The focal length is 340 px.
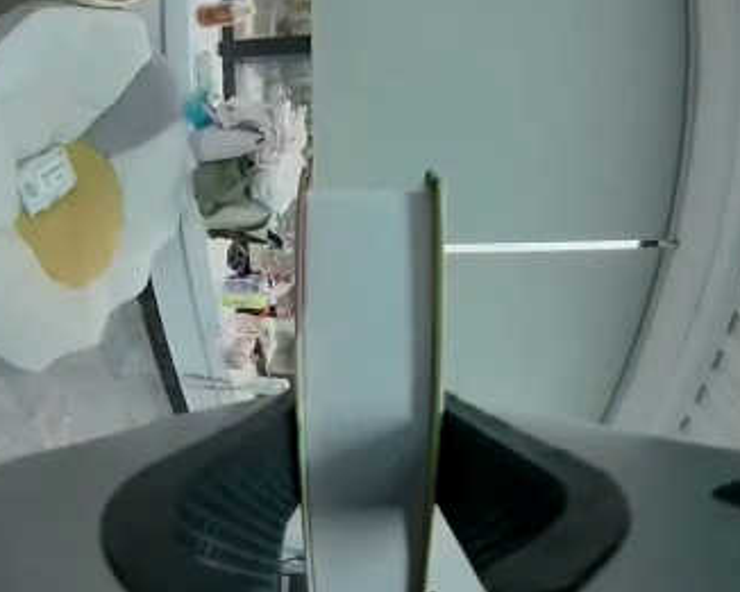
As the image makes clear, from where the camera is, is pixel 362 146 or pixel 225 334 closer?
pixel 362 146

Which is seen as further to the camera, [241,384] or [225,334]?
[241,384]

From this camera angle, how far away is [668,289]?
155.0 cm

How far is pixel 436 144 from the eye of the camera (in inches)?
48.67

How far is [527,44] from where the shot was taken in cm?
104.9

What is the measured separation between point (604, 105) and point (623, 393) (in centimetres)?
171.0

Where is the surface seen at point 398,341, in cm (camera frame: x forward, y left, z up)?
(8.9, -0.7, -1.2)

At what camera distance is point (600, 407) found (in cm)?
194.5

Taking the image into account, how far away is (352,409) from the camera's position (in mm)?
90

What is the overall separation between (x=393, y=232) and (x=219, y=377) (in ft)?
5.30

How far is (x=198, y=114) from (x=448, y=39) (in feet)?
3.15

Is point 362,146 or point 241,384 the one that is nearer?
point 362,146

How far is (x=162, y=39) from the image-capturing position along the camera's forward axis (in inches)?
33.34

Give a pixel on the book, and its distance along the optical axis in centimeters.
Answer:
(362, 311), 8.7 centimeters

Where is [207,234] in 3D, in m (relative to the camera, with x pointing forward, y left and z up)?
(1.190, 0.605, 0.214)

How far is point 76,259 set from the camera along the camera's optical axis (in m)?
0.72

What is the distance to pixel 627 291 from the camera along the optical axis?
1.58 m

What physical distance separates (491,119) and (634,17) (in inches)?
34.50
